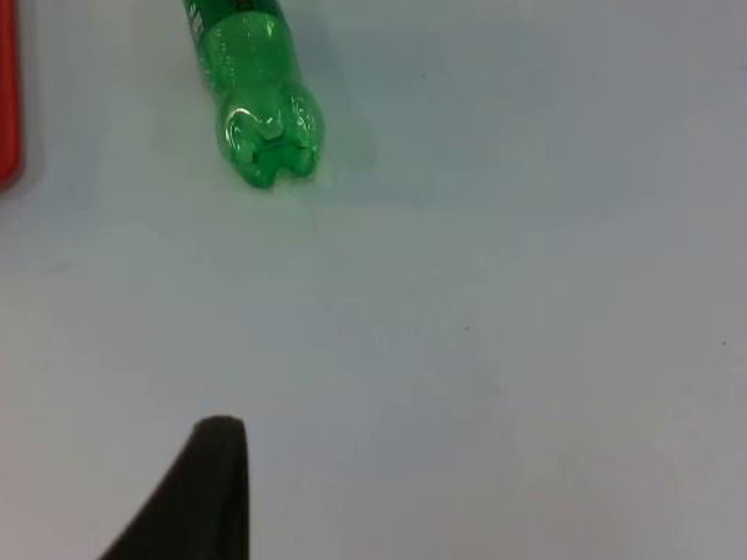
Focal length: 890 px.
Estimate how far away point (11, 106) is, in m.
0.568
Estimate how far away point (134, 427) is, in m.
0.424
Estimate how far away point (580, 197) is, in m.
0.505
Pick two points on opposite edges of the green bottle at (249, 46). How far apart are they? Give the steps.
Actual span ≈ 5.7 cm
Endpoints: (200, 60), (291, 35)
Apparent span = sqrt((291 - 200)^2 + (60 - 35)^2) = 94 px
